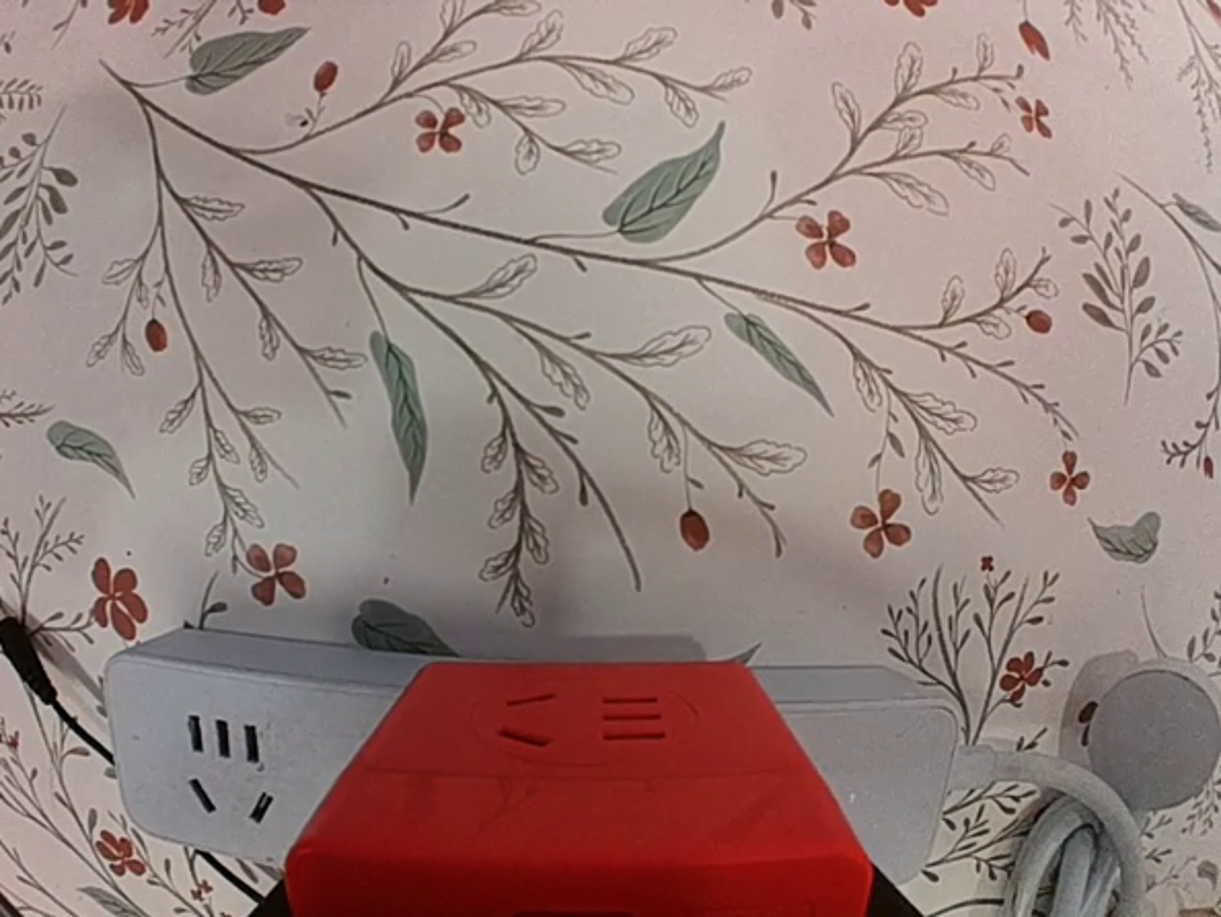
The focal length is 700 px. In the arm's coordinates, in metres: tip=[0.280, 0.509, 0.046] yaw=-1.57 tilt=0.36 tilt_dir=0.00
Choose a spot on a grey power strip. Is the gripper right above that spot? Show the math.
Grey power strip: at (237, 728)
Going straight down, the gripper lands at: (572, 717)
Gap right in the picture ~ -0.064 m
Gap up in the picture ~ 0.007 m
Picture right, in the arm's axes = (cos(yaw), sin(yaw)) = (cos(-1.57), sin(-1.57)) = (0.001, -1.000)
Picture up, in the arm's axes = (-sin(yaw), cos(yaw)) = (1.000, 0.001)
Move = gap right * picture right + gap up * picture up = -0.064 * (0.001, -1.000) + 0.007 * (1.000, 0.001) = (0.007, 0.064) m
New position = tip + move = (0.280, 0.509) + (0.007, 0.064) = (0.287, 0.573) m
Distance to move = sqrt(0.007**2 + 0.064**2) = 0.064 m
Lined up (within 0.02 m)? 0.064 >= 0.02, so no
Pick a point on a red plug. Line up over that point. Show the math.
Red plug: at (543, 823)
Going straight down, the gripper lands at: (572, 717)
Gap right in the picture ~ -0.003 m
Gap up in the picture ~ 0.022 m, after correcting for the viewing angle (in raw pixels, the point is below the landing spot)
Picture right, in the arm's axes = (cos(yaw), sin(yaw)) = (cos(-1.57), sin(-1.57)) = (0.001, -1.000)
Picture up, in the arm's axes = (-sin(yaw), cos(yaw)) = (1.000, 0.001)
Move = gap right * picture right + gap up * picture up = -0.003 * (0.001, -1.000) + 0.022 * (1.000, 0.001) = (0.022, 0.003) m
New position = tip + move = (0.280, 0.509) + (0.022, 0.003) = (0.302, 0.512) m
Distance to move = sqrt(0.022**2 + 0.003**2) = 0.022 m
Lined up before the move (within 0.02 m)? 0.022 >= 0.02, so no
